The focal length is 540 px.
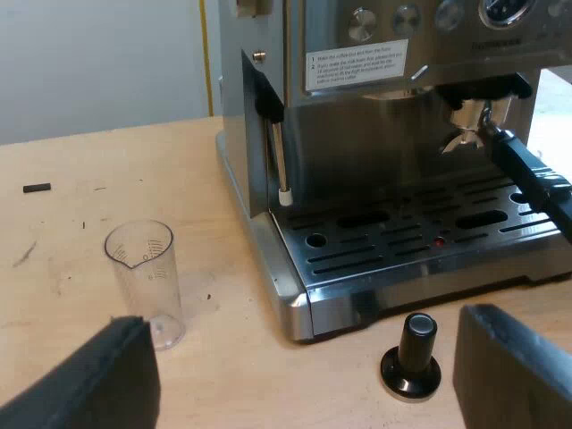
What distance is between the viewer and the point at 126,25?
3.585 ft

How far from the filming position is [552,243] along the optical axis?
0.505 m

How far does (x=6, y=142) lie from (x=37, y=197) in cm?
61.3

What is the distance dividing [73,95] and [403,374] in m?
0.974

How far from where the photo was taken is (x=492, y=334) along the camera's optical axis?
0.100 metres

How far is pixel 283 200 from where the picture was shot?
19.79 inches

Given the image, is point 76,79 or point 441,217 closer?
point 441,217

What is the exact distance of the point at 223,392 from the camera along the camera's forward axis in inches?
17.57

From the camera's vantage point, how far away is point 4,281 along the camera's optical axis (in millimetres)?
543

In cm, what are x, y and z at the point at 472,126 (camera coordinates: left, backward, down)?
(-15.5, -47.2, -8.8)

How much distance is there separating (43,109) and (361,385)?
3.195 feet

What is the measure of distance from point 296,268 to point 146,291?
5.10 inches

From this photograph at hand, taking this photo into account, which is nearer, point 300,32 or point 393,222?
point 300,32

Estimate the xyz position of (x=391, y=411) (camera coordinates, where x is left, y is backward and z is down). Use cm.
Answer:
(-7.8, -43.3, 14.6)

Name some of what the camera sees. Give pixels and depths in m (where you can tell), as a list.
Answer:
- tamper [412,357]: 0.422 m
- espresso machine [357,171]: 0.548 m
- worktop [80,171]: 0.688 m
- holder [522,171]: 0.422 m
- measuring glass [144,277]

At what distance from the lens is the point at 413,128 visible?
1.767ft

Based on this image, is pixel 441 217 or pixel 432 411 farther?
pixel 441 217

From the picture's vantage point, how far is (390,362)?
0.452 meters
